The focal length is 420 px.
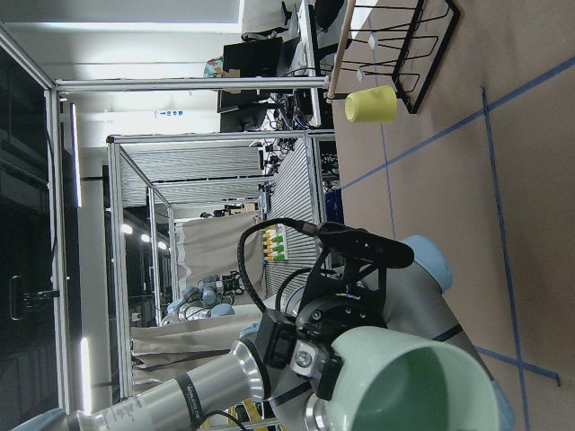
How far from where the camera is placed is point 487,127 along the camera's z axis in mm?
666

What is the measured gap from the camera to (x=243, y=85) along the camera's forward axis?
1389 millimetres

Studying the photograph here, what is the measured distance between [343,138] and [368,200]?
0.920 feet

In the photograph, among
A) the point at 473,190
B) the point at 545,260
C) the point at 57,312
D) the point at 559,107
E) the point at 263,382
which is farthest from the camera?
the point at 57,312

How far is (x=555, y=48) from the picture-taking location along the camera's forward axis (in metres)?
0.523

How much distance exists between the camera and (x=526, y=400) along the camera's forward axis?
24.70 inches

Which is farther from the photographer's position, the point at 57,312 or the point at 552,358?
the point at 57,312

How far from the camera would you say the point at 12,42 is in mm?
1049

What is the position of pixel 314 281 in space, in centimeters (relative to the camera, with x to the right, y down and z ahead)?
(2.4, 6.3, 38.7)

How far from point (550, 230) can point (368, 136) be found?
2.190 ft

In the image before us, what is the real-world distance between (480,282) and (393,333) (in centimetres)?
48.3

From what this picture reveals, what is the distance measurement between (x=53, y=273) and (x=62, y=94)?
1.908 ft

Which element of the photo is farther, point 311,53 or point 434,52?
point 311,53

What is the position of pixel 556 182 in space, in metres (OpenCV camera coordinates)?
(0.349, -0.041, 0.540)

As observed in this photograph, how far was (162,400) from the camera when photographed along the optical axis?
0.469 m

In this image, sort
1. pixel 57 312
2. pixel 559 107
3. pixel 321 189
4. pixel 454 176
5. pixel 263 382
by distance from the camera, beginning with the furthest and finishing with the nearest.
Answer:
pixel 321 189
pixel 57 312
pixel 454 176
pixel 559 107
pixel 263 382

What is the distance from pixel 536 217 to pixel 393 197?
0.471 m

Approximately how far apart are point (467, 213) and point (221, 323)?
1445mm

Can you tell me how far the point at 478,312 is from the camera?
2.404 feet

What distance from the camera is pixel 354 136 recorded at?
4.213ft

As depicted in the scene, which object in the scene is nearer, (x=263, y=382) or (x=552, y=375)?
(x=263, y=382)

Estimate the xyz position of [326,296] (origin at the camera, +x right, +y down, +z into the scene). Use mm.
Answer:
(35, 76, 384)

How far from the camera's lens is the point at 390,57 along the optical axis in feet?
3.249
